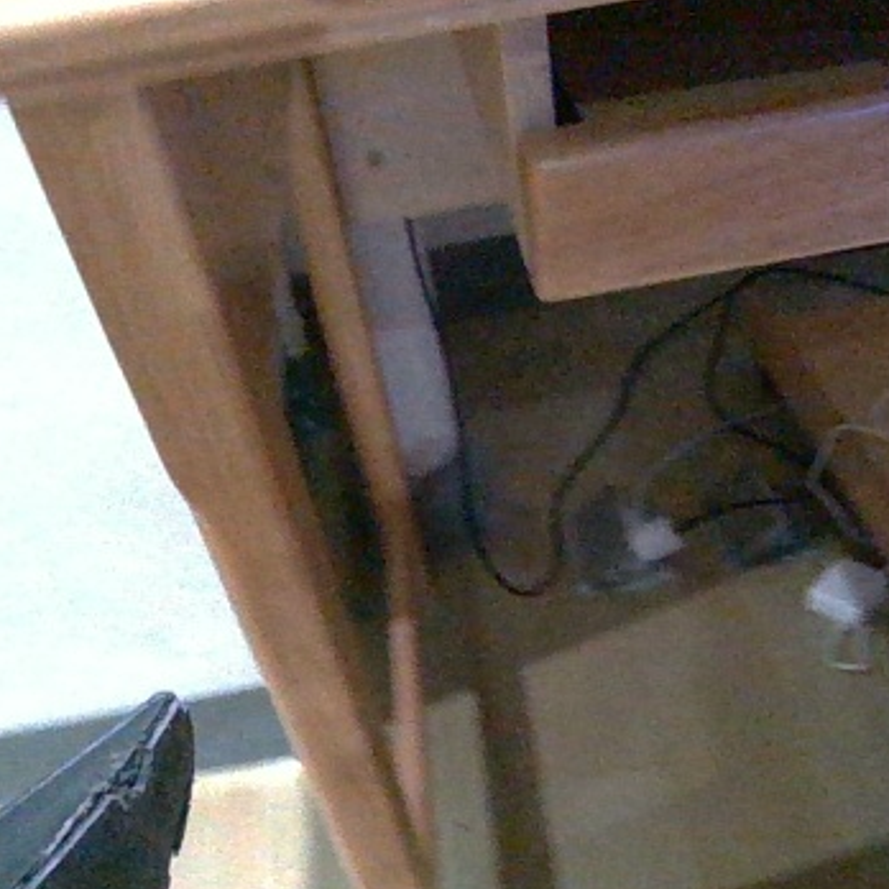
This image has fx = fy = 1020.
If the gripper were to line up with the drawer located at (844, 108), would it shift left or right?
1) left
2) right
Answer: 2)
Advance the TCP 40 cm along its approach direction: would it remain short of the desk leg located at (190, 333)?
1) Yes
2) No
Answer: 2)
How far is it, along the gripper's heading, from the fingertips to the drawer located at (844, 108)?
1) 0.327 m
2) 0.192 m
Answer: 2)
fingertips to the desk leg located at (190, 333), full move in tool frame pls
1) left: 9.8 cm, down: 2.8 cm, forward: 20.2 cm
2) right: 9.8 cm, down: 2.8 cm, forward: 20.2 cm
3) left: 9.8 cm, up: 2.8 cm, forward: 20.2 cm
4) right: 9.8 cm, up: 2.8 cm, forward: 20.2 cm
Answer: 1)
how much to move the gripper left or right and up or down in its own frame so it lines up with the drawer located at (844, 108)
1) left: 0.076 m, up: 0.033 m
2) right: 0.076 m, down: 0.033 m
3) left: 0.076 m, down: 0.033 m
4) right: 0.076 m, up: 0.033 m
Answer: 4)
